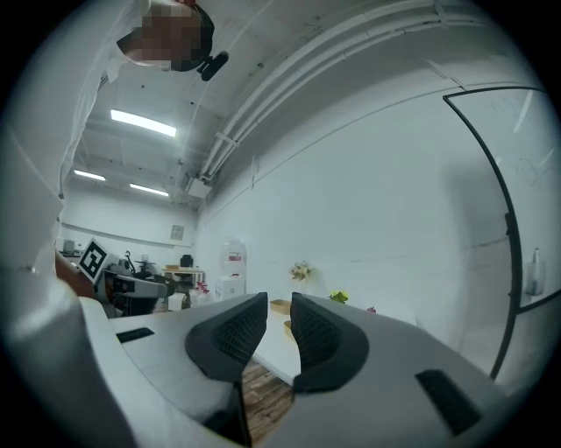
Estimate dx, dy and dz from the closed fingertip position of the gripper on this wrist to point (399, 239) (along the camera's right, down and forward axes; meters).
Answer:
(0.672, 0.017, 0.486)

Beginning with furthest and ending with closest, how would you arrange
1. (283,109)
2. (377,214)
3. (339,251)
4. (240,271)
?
(283,109) > (240,271) > (339,251) > (377,214)

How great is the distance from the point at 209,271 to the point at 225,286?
1688 mm

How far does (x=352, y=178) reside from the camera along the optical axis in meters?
0.859

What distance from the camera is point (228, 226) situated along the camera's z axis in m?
2.274

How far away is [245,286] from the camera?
152.9cm

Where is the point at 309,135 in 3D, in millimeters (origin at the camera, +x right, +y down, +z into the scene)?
(321, -1014, 1265)

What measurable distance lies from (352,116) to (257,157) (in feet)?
5.116

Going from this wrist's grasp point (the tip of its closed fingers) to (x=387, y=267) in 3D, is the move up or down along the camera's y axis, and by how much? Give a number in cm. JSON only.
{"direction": "down", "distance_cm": 17.6}

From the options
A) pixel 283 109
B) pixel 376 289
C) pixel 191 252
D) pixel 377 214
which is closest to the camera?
pixel 376 289

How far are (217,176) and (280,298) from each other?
369.9cm

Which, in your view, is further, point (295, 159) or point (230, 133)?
point (230, 133)

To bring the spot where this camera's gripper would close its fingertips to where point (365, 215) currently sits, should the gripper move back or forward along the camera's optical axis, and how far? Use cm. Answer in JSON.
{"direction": "forward", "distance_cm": 65.0}

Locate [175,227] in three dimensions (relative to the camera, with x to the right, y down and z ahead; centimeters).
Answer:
(-395.1, 0.4, 420.1)

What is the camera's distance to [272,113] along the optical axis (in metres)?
1.939

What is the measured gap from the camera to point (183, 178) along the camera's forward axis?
3155mm

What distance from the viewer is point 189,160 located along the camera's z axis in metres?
2.683

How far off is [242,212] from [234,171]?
4.317ft

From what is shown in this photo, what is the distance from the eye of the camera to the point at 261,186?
171.4cm

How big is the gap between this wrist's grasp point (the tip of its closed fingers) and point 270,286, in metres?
1.250

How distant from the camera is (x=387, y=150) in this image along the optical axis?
0.687m

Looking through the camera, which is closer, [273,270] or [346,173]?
[346,173]

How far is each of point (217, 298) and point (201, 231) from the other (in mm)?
3177

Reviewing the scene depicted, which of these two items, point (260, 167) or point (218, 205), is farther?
point (218, 205)

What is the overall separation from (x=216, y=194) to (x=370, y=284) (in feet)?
12.117

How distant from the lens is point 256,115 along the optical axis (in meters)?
1.374

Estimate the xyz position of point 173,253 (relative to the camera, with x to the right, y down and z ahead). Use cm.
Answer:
(-393.0, 97.4, 403.5)
